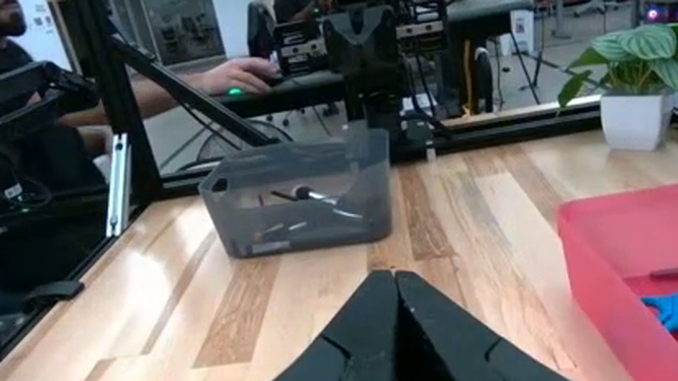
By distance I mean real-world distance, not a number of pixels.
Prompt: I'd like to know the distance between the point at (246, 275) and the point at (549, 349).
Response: Best guess: 0.290 meters.

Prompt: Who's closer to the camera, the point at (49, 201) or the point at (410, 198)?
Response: Going with the point at (410, 198).

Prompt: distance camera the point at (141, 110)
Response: Somewhere near 0.763 meters.

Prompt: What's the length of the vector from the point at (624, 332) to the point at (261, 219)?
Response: Around 0.349 meters.

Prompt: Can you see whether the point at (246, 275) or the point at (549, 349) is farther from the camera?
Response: It's the point at (246, 275).

